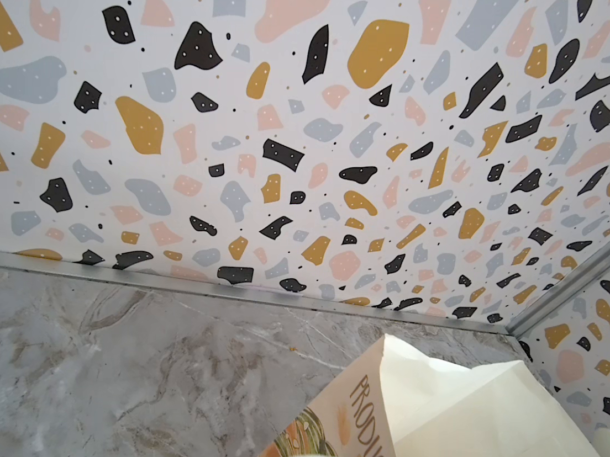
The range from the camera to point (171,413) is 0.363 metres.
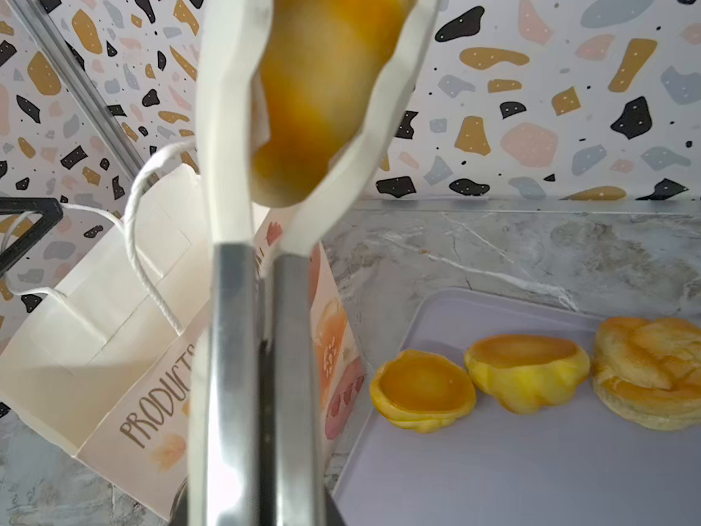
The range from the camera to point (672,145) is 0.521 metres.
